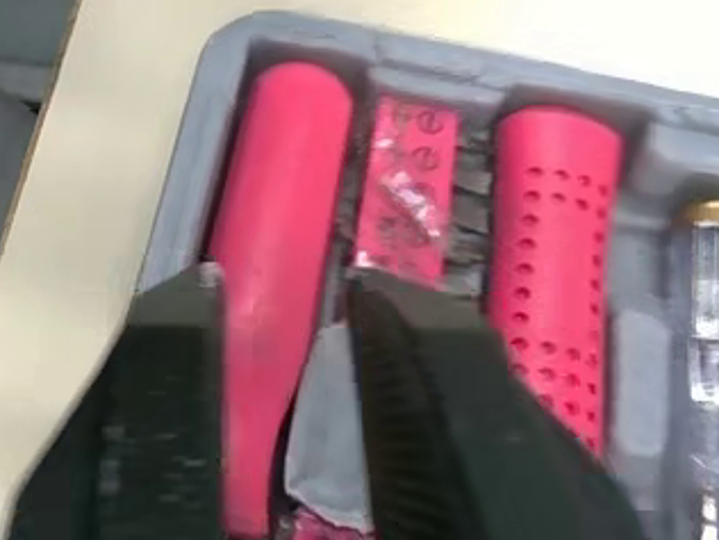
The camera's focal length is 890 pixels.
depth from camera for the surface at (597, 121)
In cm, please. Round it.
17
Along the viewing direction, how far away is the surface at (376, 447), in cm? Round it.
9
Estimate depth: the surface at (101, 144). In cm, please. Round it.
17
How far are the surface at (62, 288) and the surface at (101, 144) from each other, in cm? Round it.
3
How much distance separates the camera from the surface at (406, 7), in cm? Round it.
19
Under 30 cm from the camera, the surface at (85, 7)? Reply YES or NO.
YES
